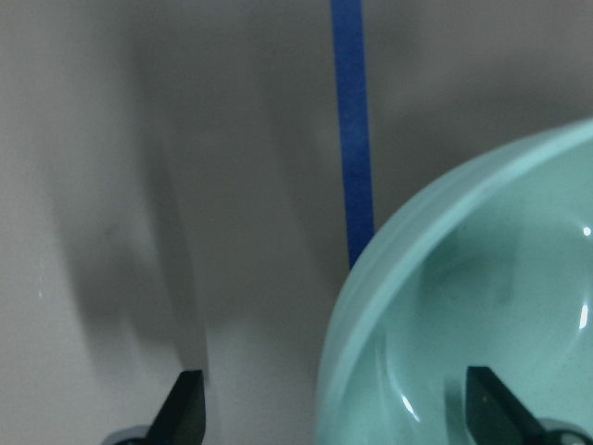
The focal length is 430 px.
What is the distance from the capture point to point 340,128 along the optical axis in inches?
5.71

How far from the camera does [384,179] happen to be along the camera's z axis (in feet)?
0.49

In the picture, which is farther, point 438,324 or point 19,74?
point 438,324

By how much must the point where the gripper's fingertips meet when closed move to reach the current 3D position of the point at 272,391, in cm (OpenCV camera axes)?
(-2.2, 0.7, 0.4)

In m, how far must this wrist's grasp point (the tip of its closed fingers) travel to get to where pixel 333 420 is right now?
0.02

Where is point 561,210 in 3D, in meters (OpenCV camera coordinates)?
(0.091, -0.005, 0.150)

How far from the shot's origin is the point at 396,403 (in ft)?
0.51

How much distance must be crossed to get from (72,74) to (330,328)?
0.12 meters

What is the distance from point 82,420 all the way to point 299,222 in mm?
109

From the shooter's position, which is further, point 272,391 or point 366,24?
point 272,391

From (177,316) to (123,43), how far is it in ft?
0.30

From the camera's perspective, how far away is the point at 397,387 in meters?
0.16

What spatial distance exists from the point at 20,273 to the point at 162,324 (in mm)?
50

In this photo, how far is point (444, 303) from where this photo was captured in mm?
155

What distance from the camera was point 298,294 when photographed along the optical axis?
15.7 centimetres

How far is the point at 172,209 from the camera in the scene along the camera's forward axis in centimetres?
14.5

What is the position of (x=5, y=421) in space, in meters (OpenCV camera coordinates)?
(-0.107, 0.072, 0.156)

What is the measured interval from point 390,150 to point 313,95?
0.03 metres

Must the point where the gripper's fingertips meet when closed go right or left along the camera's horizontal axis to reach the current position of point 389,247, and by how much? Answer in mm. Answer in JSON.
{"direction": "right", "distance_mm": 19}

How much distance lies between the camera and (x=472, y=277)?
0.15 meters

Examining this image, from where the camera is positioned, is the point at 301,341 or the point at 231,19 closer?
the point at 231,19

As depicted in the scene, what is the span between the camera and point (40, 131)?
5.31 inches

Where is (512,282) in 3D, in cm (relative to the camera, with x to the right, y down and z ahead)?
(7.8, 2.1, 15.6)

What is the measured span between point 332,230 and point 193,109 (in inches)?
2.44

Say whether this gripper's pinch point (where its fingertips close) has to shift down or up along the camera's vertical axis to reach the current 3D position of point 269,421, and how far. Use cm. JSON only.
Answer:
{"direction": "down", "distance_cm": 1.9}
